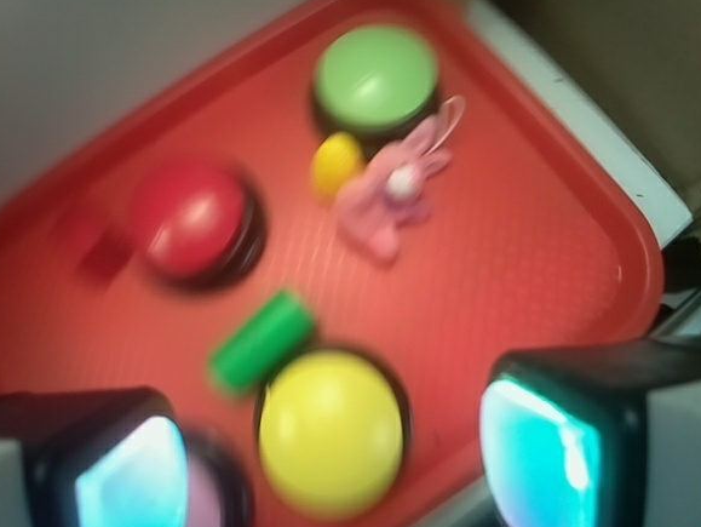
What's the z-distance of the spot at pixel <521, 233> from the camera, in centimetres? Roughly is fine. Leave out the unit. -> 25
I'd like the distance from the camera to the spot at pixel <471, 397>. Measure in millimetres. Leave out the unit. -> 227
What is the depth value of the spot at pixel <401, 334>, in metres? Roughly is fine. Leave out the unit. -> 0.24
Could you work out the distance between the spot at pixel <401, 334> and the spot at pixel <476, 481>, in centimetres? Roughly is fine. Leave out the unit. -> 9
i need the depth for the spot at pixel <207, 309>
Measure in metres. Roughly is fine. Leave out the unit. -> 0.24
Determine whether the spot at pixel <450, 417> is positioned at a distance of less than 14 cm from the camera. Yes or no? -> no
